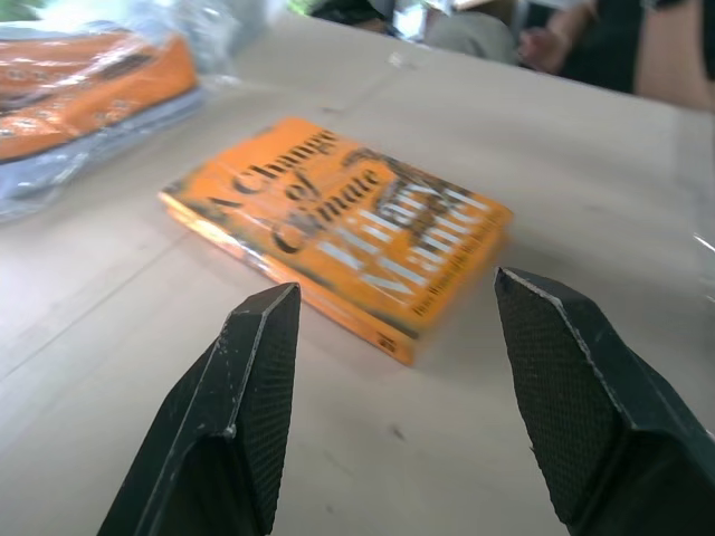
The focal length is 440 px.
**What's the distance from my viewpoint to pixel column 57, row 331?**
267 millimeters.

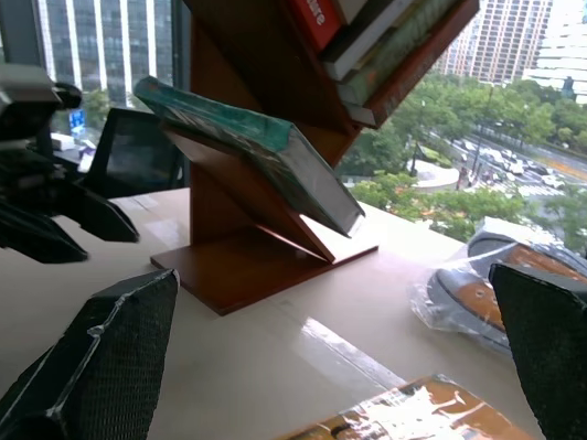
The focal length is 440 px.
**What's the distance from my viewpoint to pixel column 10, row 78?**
276 millimeters.

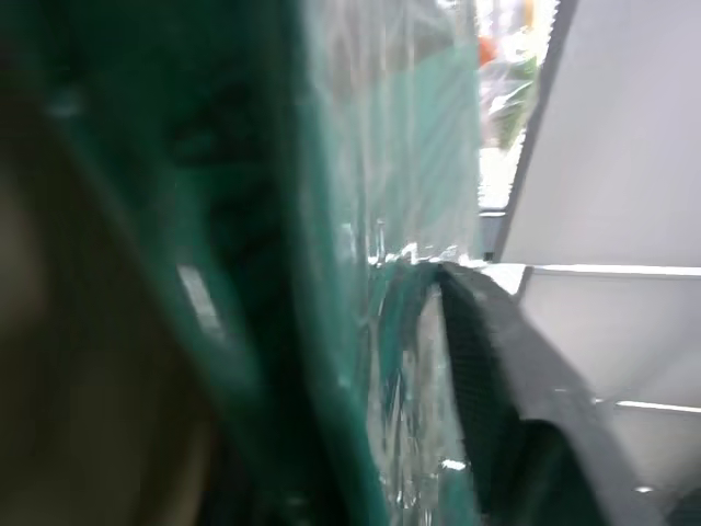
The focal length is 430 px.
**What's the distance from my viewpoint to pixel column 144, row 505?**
72 millimeters.

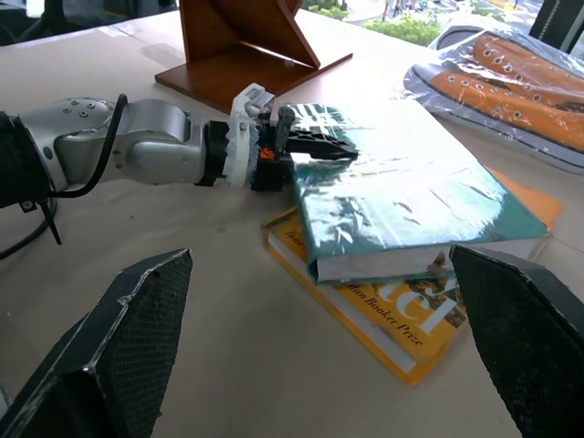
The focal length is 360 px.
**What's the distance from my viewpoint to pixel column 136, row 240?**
306 millimeters.

